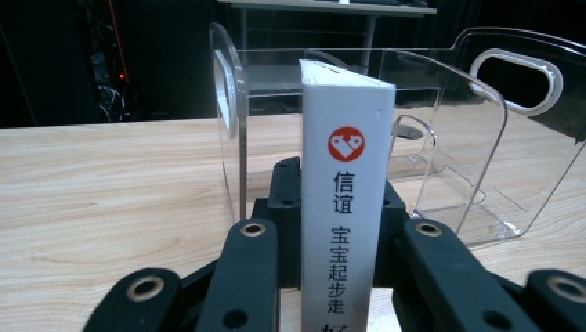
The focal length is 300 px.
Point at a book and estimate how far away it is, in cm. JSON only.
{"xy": [348, 100], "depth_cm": 5.9}
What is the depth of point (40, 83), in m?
1.038
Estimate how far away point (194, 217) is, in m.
0.255
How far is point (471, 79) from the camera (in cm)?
19.8
